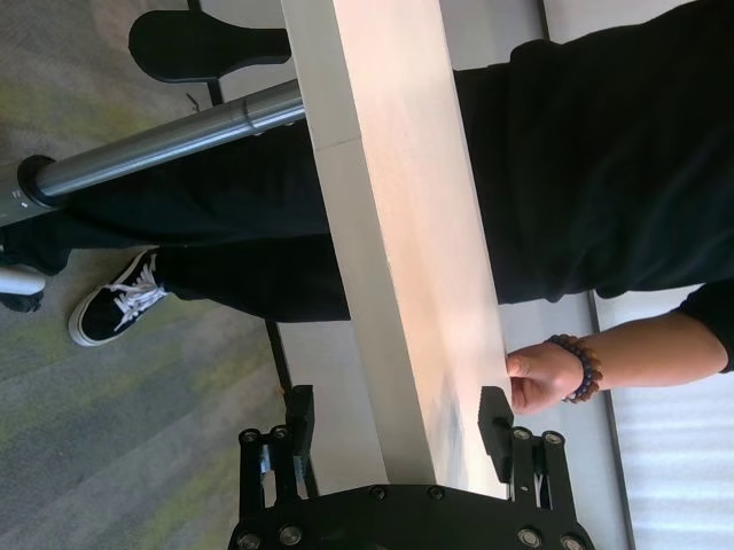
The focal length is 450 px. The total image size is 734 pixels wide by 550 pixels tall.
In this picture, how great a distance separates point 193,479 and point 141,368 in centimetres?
31.2

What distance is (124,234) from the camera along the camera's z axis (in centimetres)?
70.1

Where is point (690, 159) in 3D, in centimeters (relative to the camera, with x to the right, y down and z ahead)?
(33.9, -12.3, 46.9)

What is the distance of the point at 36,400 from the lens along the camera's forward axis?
0.791m

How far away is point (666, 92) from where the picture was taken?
481mm

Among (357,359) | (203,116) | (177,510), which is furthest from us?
(357,359)

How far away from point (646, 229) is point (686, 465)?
3.446 feet

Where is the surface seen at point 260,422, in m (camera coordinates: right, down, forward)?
(-0.329, 0.450, 1.401)

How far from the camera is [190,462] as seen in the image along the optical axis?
3.609 ft

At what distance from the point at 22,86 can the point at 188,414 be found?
78.8 centimetres

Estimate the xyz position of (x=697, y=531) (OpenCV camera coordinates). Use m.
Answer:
(0.906, 0.695, 1.228)

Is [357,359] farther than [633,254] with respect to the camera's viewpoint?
Yes

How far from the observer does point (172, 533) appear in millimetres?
1012

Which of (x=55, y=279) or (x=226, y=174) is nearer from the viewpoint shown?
(x=226, y=174)

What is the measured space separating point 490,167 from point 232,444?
1.055 m

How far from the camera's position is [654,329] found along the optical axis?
1.852ft

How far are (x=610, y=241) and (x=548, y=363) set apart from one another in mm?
170

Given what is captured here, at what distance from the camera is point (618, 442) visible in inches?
49.62

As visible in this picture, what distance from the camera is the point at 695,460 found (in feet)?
3.954

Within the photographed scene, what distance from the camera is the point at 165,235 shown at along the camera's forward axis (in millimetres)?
693

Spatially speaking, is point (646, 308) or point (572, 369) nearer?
point (572, 369)

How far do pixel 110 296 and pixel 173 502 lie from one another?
0.500 meters

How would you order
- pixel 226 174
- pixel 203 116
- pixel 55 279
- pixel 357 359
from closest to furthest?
pixel 203 116 < pixel 226 174 < pixel 55 279 < pixel 357 359
